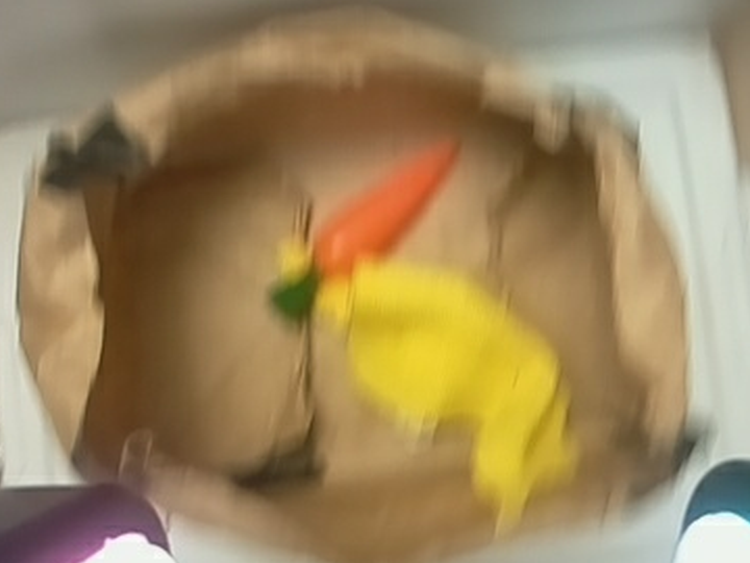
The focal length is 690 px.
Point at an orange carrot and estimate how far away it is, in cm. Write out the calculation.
Pixel: (369, 222)
Edge pixels: (315, 264), (451, 167)
Apparent size = sqrt((451 - 315)^2 + (264 - 167)^2) = 167 px
True size ≈ 8.9 cm
Distance from the camera = focal length * true size / apparent size = 690 * 8.9 / 167 = 36.8 cm
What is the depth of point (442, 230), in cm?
36.7
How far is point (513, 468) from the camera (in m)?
0.312
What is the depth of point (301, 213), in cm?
37.4
